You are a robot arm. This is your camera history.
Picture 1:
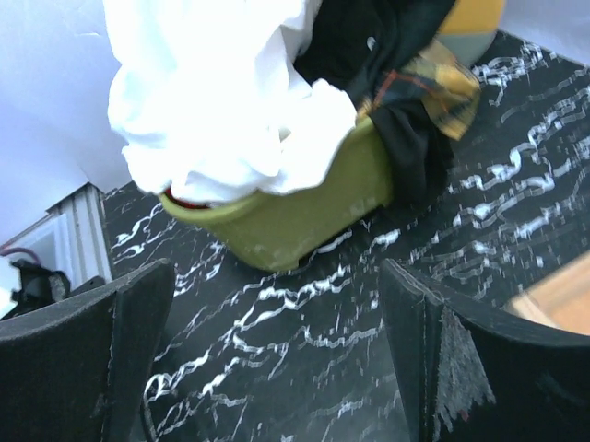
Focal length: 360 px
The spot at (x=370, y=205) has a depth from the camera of 42.6 centimeters.
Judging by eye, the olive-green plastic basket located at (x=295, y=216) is 35.7 centimeters from the camera.
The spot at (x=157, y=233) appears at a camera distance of 56.1 centimeters.
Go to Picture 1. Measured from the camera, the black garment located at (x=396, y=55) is 30.2 centimeters away.
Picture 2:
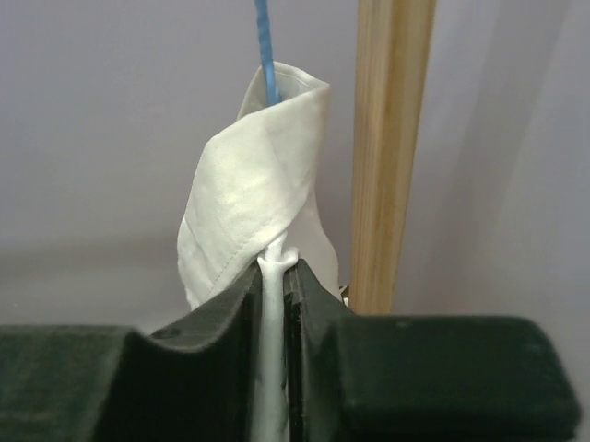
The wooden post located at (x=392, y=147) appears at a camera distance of 16.2 centimeters.
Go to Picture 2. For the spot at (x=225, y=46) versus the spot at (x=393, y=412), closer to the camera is the spot at (x=393, y=412).
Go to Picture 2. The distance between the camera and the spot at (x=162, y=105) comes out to 39.8 centimeters.
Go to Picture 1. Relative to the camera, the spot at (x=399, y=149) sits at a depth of 32.6 centimeters.
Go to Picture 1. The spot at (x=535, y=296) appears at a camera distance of 30.4 centimeters.
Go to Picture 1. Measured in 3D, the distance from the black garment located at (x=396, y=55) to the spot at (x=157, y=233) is 42.6 centimeters.
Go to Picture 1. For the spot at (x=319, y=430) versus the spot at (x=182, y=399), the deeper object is the spot at (x=182, y=399).
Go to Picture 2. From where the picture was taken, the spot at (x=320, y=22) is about 36.7 centimeters away.
